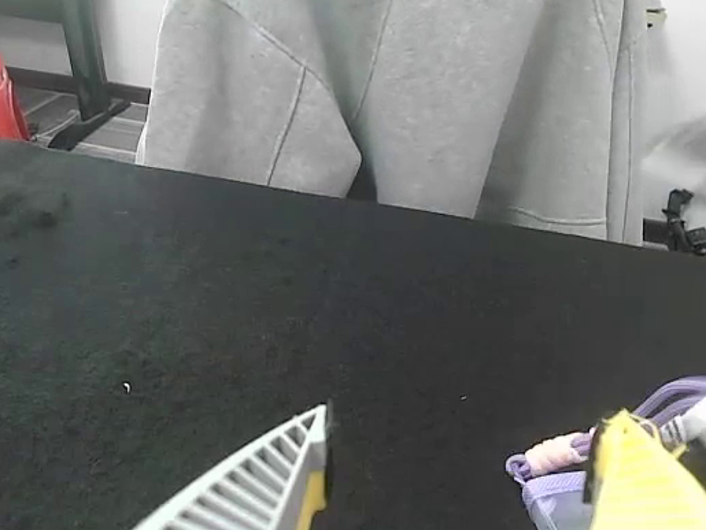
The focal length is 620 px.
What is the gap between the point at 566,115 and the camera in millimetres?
722

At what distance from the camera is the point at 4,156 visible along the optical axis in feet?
1.79

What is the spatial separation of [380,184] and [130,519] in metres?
0.50

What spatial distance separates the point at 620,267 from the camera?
19.98 inches

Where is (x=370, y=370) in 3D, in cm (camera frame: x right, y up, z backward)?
(1.1, -6.8, -40.1)

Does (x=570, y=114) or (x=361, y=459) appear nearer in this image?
(x=361, y=459)

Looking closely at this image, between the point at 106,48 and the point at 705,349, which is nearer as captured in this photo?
the point at 705,349

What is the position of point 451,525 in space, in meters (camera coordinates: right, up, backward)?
(0.050, -0.132, -0.321)

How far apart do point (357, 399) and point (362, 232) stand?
0.17 metres

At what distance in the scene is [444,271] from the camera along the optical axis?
19.02 inches

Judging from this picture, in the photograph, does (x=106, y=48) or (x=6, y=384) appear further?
(x=106, y=48)

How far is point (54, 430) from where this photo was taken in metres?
0.35

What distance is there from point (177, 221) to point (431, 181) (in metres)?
0.32

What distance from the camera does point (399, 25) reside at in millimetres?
632

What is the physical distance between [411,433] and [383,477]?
35 millimetres

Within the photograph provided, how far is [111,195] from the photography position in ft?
1.70

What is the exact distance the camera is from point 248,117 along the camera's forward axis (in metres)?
0.65

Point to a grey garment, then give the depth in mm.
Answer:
[395, 60], 649 mm
